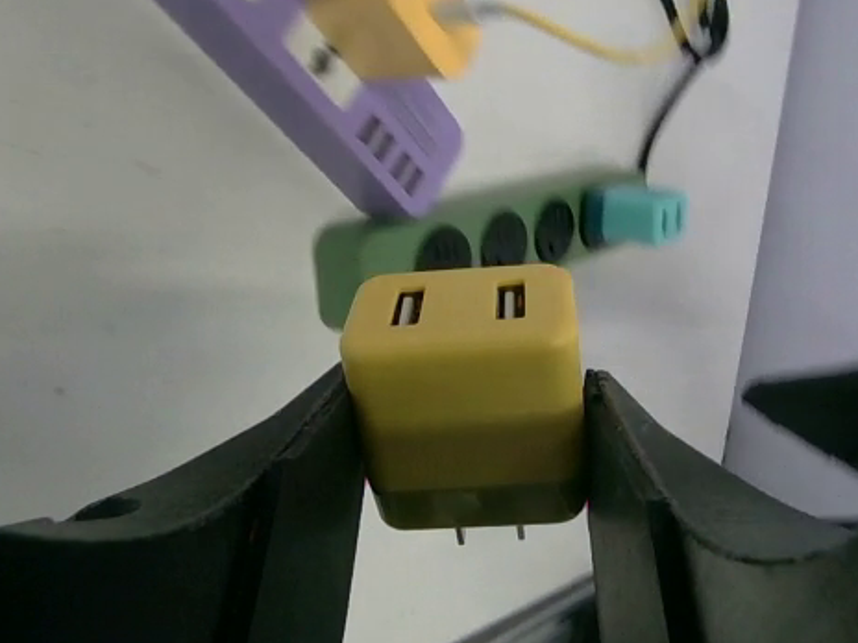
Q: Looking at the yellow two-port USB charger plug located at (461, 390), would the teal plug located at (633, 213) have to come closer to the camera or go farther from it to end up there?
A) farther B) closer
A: B
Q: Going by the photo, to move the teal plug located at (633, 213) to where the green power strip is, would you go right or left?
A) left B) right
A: A
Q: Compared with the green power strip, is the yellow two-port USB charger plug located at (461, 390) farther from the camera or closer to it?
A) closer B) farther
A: A
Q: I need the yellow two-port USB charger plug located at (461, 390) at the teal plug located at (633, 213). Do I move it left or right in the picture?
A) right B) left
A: A
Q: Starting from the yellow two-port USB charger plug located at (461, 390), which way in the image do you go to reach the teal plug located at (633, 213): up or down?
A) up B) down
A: A
